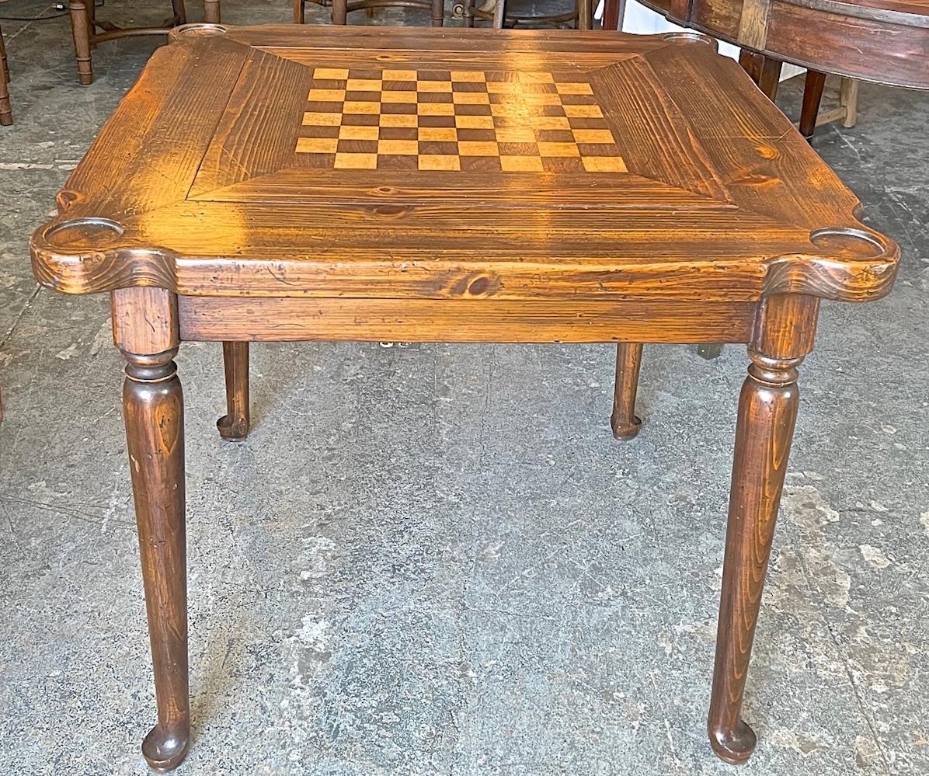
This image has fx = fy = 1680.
Would you mind estimating how wide the dark wooden furniture located at (454, 246) is, in m? Just the number. -> 0.90
length the recessed drink holder located at (84, 233) please
(in m) Just the number. -> 0.08
Estimate the true distance between the recessed drink holder located at (84, 233) and the dark wooden furniture located at (454, 246). (in m) Just the number. -> 0.40
